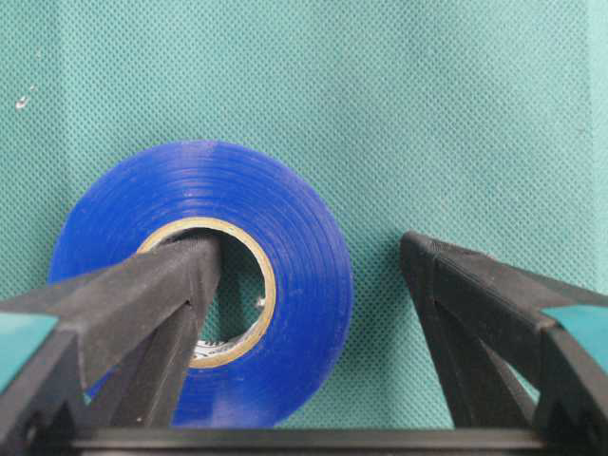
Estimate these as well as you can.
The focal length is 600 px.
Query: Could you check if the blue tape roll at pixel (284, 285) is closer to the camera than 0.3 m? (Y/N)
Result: Y
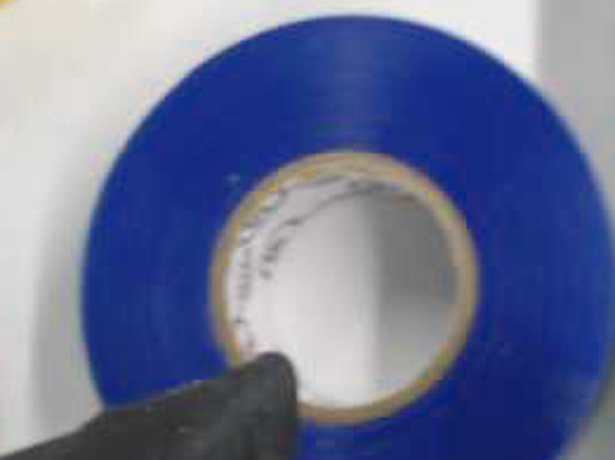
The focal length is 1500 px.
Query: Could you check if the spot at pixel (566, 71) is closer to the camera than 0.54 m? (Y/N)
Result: Y
